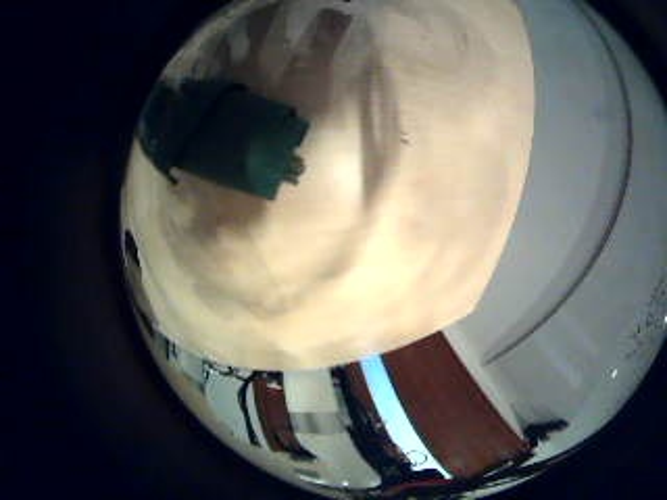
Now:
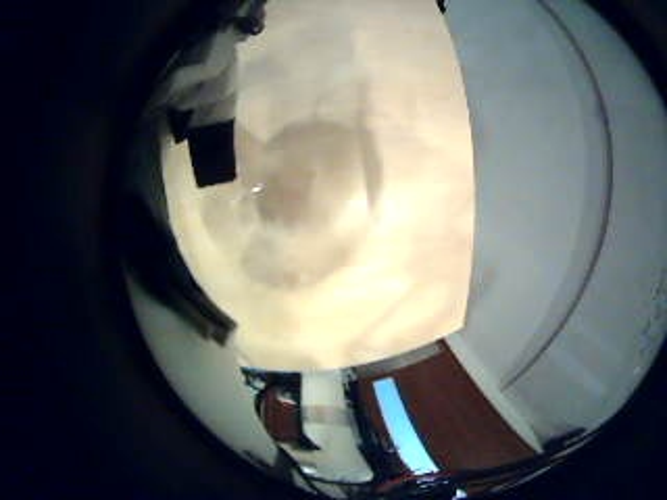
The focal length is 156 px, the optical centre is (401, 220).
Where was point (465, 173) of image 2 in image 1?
[527, 116]
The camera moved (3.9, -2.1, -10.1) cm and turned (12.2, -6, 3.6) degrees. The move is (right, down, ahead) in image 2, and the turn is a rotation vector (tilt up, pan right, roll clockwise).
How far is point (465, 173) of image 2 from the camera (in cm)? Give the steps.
In image 1: (527, 116)
Lens distortion: too large to triangulate
Depth by eye ~ 22.2 cm
